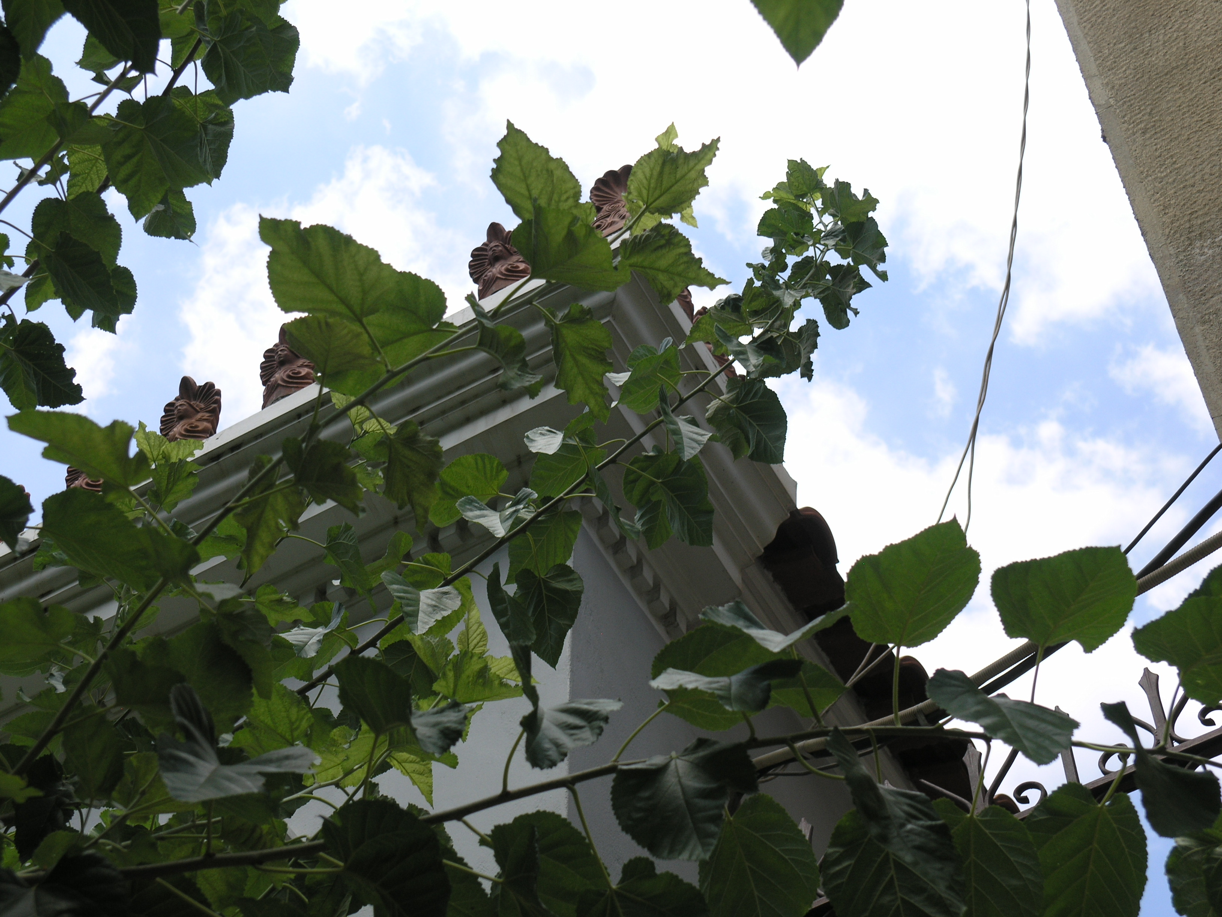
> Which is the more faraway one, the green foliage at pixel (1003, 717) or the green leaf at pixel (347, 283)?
green leaf
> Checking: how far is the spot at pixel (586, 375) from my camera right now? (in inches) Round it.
56
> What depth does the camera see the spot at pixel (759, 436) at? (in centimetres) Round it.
177
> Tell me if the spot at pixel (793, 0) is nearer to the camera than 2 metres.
yes
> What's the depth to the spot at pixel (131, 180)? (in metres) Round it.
1.75
